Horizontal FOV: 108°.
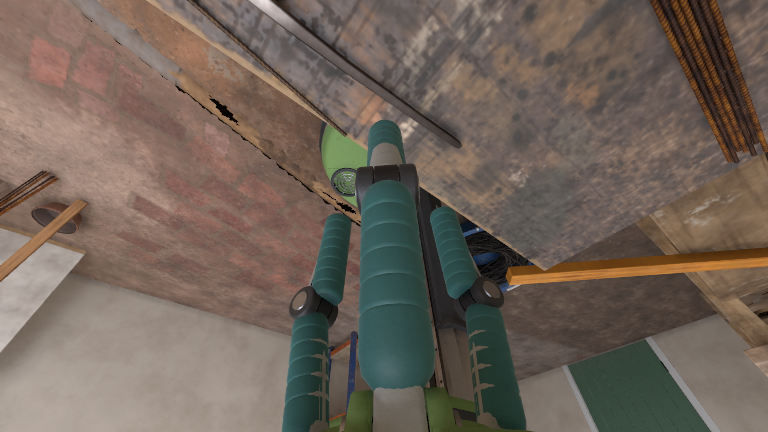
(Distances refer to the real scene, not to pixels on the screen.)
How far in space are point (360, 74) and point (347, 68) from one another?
0.039ft

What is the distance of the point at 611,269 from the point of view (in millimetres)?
569

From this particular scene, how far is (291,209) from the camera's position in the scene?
152.0 cm

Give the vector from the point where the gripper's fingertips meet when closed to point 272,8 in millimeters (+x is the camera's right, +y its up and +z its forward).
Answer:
(-85, 150, 76)

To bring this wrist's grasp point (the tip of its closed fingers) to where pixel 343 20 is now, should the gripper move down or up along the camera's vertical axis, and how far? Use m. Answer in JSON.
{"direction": "up", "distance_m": 0.153}

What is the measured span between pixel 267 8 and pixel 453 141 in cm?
19.4

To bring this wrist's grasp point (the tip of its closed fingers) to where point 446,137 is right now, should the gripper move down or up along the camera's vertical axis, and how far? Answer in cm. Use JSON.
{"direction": "up", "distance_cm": 7.7}

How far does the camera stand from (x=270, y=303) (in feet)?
7.01

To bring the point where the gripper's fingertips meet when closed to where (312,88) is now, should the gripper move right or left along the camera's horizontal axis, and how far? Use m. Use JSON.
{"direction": "left", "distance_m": 0.068}

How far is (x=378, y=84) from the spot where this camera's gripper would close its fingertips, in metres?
0.16

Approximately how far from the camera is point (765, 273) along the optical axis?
63.4 centimetres

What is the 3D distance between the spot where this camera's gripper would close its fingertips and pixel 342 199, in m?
1.37

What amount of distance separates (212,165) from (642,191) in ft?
4.94

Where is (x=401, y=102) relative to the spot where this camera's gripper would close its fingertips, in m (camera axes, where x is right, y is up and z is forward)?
(0.013, 0.102, 0.128)

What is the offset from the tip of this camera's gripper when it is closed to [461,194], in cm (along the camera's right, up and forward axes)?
(9.2, 2.3, 21.4)

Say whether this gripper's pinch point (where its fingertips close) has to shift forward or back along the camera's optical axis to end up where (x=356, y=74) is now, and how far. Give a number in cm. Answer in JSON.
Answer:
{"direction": "forward", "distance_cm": 11.0}

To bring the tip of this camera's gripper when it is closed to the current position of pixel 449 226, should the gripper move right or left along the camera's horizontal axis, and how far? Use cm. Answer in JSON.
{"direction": "right", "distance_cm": 2.9}

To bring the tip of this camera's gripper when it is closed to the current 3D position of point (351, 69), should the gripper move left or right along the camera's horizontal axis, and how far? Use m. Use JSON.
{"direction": "left", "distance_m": 0.030}

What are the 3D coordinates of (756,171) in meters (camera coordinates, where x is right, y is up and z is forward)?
(0.587, 0.070, 0.445)

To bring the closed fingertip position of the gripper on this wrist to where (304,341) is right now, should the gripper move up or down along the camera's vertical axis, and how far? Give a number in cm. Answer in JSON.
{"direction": "down", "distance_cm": 4.8}
